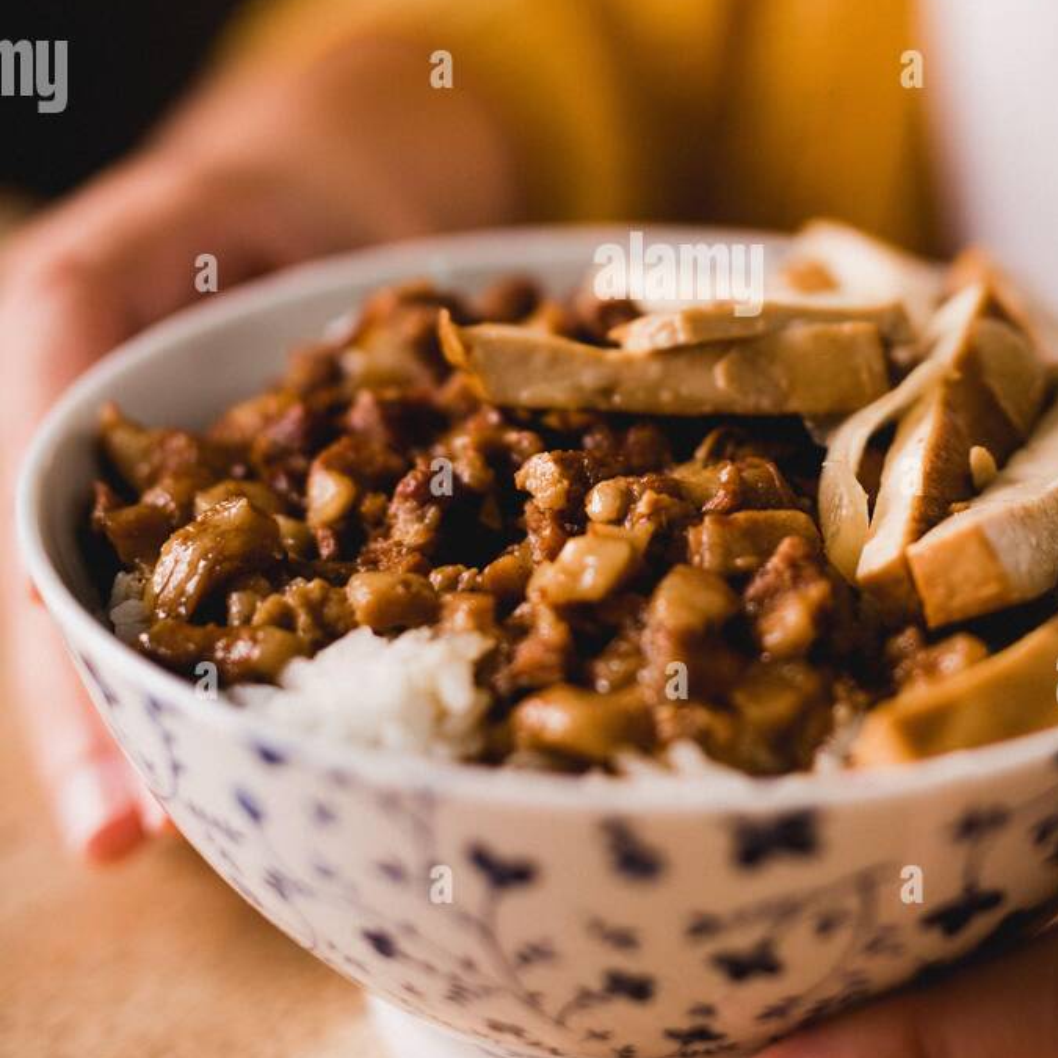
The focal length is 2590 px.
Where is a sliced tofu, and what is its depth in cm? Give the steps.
Location: (676, 372)
Endpoints: (450, 359), (886, 372)
Apparent span = sqrt((886 - 450)^2 + (372 - 359)^2) = 436 px
Actual span: about 4.8 cm
Depth = focal length * actual span / apparent span = 2590 * 4.8 / 436 = 28.5 cm
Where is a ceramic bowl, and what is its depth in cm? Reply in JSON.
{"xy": [613, 873], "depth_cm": 22.9}
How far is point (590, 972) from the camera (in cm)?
23.8
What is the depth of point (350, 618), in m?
0.264
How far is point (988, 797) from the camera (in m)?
0.233
